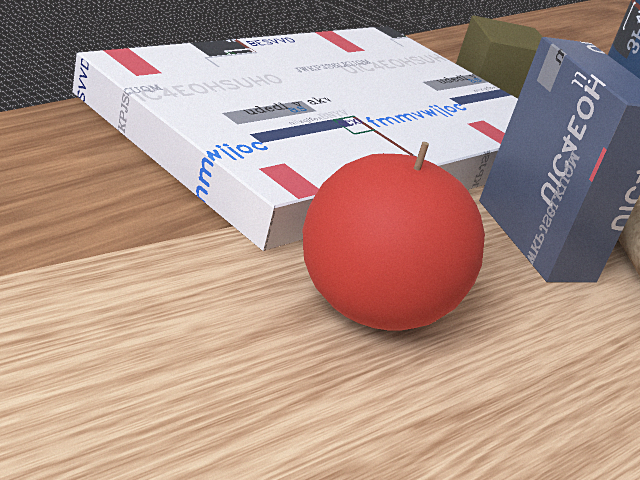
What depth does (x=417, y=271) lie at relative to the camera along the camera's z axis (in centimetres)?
30.1

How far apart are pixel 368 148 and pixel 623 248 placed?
0.133m

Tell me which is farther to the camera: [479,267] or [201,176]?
[201,176]

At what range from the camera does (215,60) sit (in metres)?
0.460

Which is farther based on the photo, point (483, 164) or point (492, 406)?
point (483, 164)

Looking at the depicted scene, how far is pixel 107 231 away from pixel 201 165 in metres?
0.051

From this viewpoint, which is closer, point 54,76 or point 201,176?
point 201,176

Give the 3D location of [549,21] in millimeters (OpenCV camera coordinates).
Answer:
(197, -188, 776)

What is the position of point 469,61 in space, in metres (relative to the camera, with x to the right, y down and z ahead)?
(0.093, -0.111, 0.563)

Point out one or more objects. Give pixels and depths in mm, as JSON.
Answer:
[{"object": "box", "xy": [568, 161], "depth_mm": 382}]

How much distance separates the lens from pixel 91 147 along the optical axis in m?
0.402

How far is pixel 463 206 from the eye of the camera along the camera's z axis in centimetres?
31.2

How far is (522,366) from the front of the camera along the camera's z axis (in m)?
0.338

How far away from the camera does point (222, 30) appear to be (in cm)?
233.6

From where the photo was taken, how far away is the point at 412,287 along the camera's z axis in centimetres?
30.2

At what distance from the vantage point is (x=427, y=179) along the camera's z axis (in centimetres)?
31.1

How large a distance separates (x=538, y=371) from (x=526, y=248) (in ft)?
0.277

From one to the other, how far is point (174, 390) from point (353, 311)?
7.0 cm
